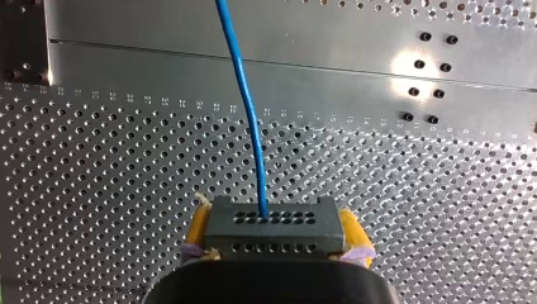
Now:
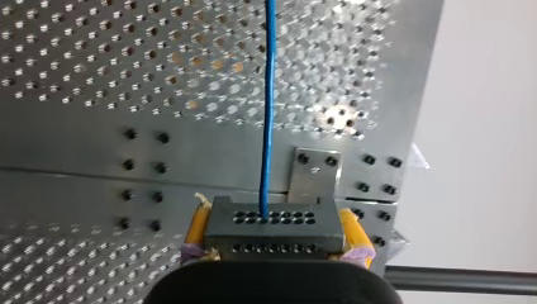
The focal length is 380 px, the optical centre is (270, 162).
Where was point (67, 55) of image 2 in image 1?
out of view
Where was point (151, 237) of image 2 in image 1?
[426, 130]
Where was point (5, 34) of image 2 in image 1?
out of view
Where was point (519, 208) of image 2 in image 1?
out of view
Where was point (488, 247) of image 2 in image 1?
out of view
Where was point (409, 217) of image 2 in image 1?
out of view
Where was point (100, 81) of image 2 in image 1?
out of view
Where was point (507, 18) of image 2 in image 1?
out of view
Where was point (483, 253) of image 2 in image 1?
out of view
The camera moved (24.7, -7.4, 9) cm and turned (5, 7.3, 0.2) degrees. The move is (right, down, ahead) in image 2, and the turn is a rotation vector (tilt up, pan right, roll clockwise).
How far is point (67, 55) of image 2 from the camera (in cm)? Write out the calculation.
In image 1: out of view, so can't triangulate
Depth by eye ≈ 34.3 cm
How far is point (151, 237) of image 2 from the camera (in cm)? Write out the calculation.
In image 1: (426, 130)
Lens distortion: small
Without the rotation = (426, 130) rotated by (-5, -7.3, -0.2) degrees = (371, 163)
Parallax in x = 371 - 151 = 220 px
Pixels from centre = 371 - 270 = 101 px
Depth = (focal length * move right - pixels from centre * move ahead) / parallax = (380 * 24.7 - 101 * 9) / 220 = (9386 - 909) / 220 = 8477 / 220 = 38.5 cm
